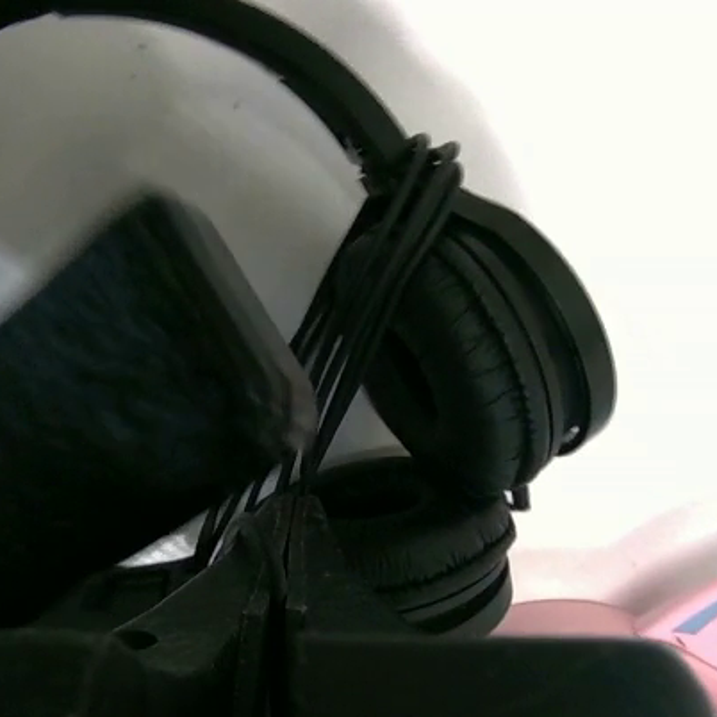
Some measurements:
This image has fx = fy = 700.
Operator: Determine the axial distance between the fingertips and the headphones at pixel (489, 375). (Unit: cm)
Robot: Close to 2.2 centimeters.
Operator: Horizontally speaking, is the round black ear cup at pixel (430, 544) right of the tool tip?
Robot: yes
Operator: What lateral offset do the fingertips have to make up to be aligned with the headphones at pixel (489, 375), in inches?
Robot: 1.6 inches right, more or less.
